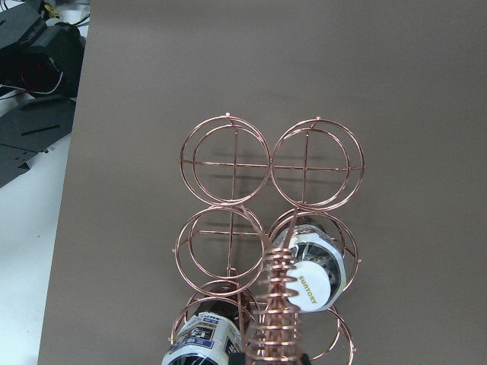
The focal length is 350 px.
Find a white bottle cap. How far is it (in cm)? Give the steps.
Position in the image: (312, 285)
Edge pixels: (292, 289), (329, 281)
Span in pixels = √((329 - 292)² + (289 - 281)²) = 38 px
True span ≈ 2.8 cm
Depth = focal length · true span / span in pixels = 350 · 2.8 / 38 = 25.8 cm
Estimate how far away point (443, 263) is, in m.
0.423
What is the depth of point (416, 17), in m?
0.441
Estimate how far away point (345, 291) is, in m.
0.433
